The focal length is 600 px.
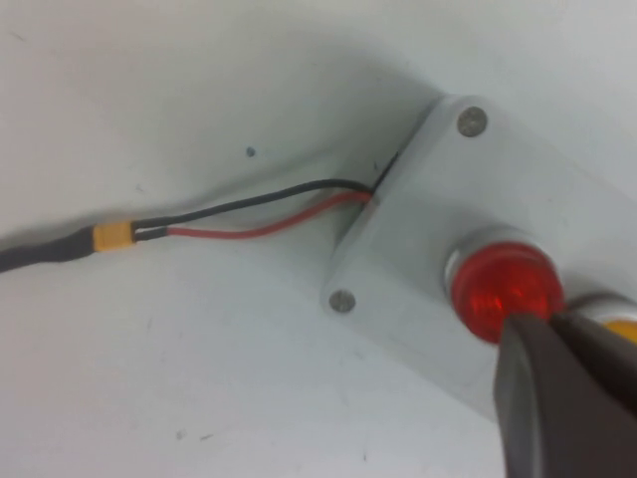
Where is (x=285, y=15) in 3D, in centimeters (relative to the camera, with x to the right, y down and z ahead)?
(-0.9, -8.3, 21.9)

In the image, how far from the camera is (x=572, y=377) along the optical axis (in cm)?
7.6

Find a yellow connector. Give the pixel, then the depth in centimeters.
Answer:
[112, 238], 24.1 centimeters

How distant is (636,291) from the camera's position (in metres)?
0.159

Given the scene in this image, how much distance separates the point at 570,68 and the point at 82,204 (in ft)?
0.630

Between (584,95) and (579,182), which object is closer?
(579,182)

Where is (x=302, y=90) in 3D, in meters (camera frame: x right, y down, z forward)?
(-0.003, -0.058, 0.224)

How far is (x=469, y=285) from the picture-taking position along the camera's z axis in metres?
0.149

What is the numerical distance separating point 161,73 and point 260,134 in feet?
0.143

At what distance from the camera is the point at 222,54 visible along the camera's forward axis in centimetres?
22.4

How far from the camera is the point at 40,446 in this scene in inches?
10.88

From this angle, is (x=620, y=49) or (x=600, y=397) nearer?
(x=600, y=397)

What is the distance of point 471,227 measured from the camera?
0.158m

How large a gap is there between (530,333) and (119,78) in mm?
189

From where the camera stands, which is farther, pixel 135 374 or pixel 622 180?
pixel 135 374

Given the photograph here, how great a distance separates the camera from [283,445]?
262mm

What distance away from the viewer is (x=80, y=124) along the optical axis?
0.781 ft

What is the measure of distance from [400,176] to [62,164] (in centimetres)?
15.0
